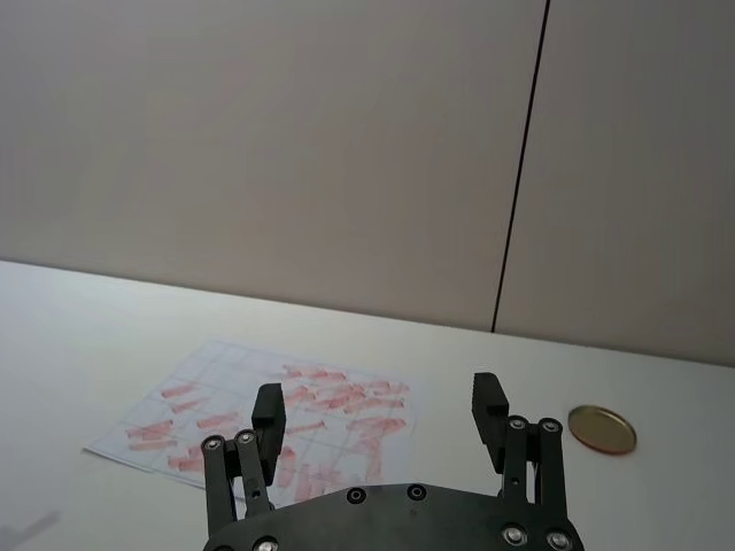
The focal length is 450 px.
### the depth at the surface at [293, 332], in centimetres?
61 centimetres

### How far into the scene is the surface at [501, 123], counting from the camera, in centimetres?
51 centimetres

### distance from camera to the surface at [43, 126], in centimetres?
65 centimetres

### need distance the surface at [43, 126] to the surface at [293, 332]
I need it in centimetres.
47 centimetres

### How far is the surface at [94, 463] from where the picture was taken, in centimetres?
42 centimetres

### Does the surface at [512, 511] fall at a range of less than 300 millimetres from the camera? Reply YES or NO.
YES

